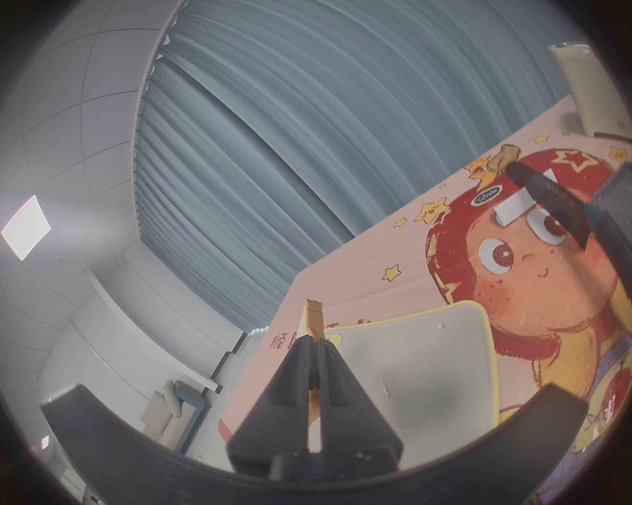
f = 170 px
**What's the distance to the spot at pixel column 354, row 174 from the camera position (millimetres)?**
848

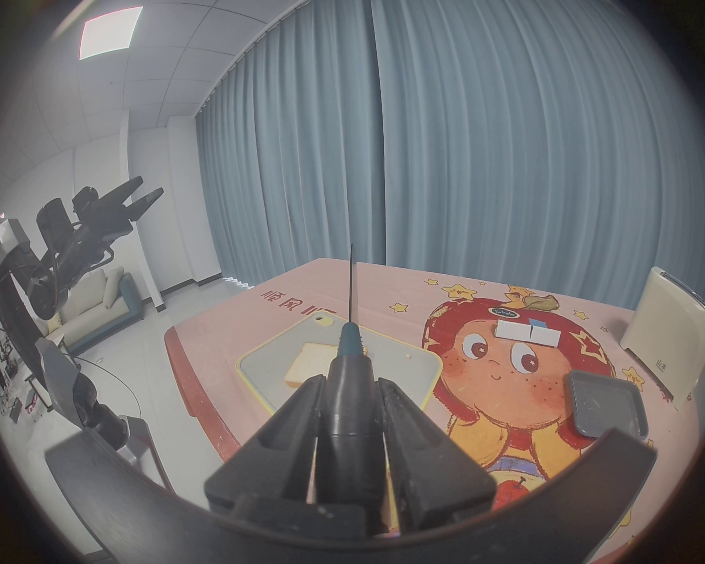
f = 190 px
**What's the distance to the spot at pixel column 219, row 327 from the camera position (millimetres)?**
349

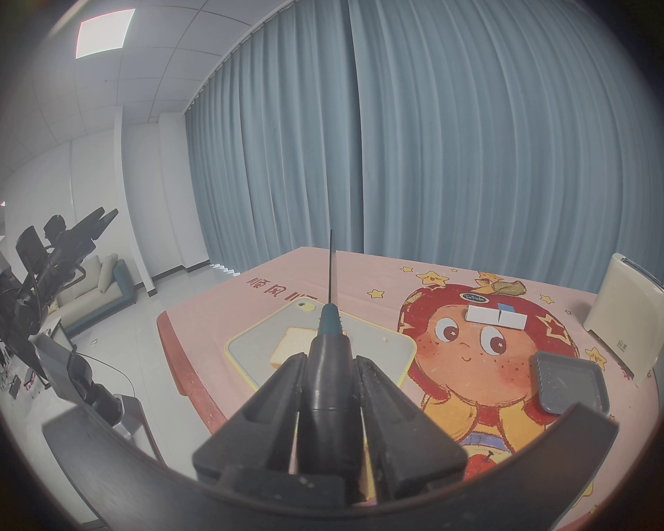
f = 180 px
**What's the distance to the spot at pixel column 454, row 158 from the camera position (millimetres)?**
697

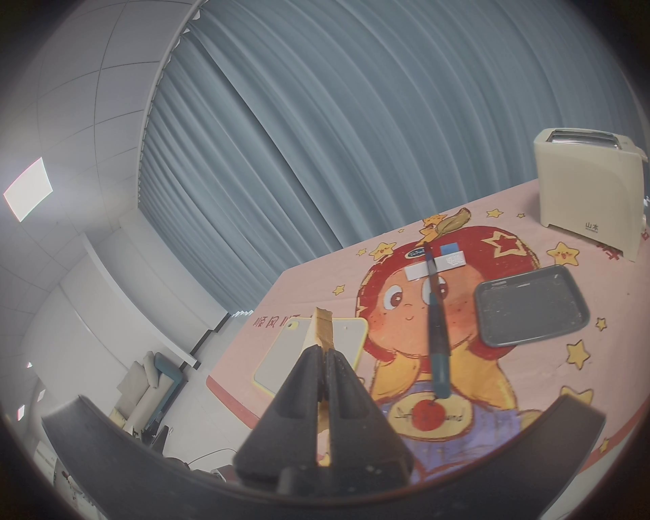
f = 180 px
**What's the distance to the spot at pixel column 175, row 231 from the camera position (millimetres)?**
2078

